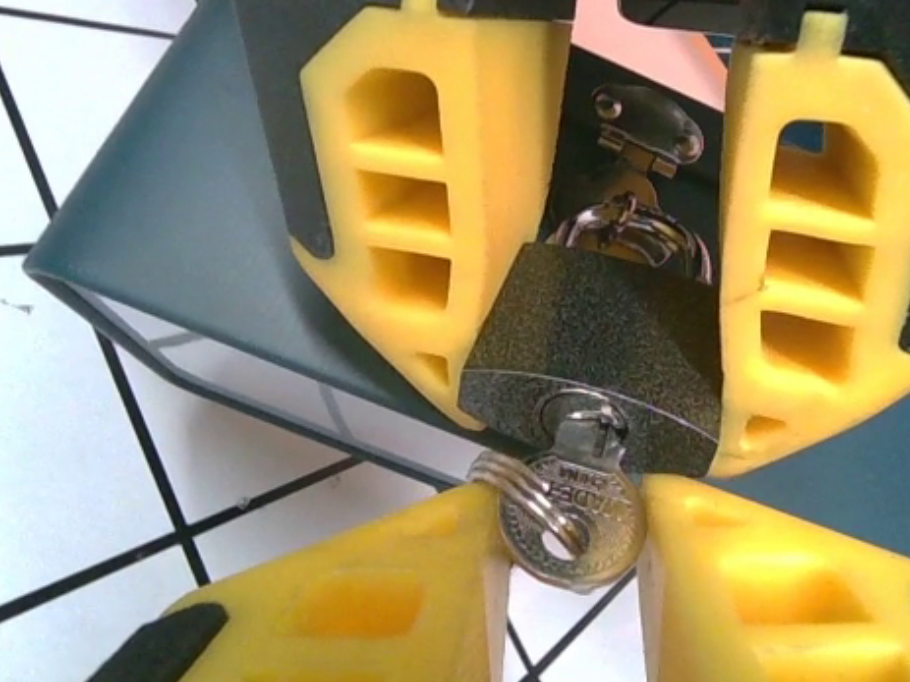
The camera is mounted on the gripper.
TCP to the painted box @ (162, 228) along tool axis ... 40 mm.
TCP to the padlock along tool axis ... 12 mm.
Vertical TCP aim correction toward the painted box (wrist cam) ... Up.
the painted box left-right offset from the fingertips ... 63 mm left.
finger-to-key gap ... 7 mm.
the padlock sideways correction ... 3 mm right.
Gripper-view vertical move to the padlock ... Up.
